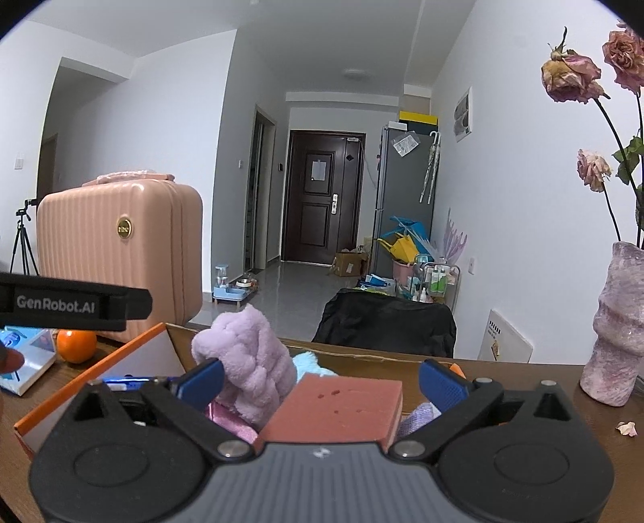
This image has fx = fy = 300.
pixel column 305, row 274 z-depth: 160.3 inches
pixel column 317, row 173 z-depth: 169.7 inches
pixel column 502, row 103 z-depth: 42.2 inches
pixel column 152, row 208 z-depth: 12.1 inches
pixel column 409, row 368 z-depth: 11.2 inches
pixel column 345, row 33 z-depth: 79.4 inches
